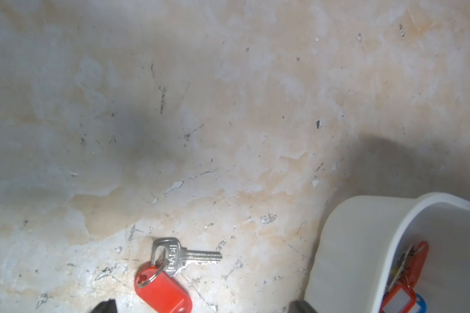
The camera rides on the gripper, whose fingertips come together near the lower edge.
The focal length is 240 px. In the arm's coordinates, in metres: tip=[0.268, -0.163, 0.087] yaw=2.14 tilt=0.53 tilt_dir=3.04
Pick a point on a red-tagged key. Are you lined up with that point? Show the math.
Red-tagged key: at (160, 293)
Where the gripper would land: (174, 249)
Error right in the picture ≈ -0.010 m
Error up in the picture ≈ -0.027 m
Picture right, in the arm's axes = (cos(yaw), sin(yaw)) = (cos(2.14), sin(2.14)) = (-0.539, 0.842)
Picture up, in the arm's axes = (-sin(yaw), cos(yaw)) = (-0.842, -0.539)
Move = error right × picture right + error up × picture up = -0.010 × (-0.539, 0.842) + (-0.027) × (-0.842, -0.539) = (0.028, 0.006) m
Target = tip + move = (0.268, -0.163) + (0.028, 0.006) = (0.296, -0.157) m
Length of the move = √(0.028² + 0.006²) = 0.029 m
Lined up (within 0.02 m)? 0.029 ≥ 0.02, so no
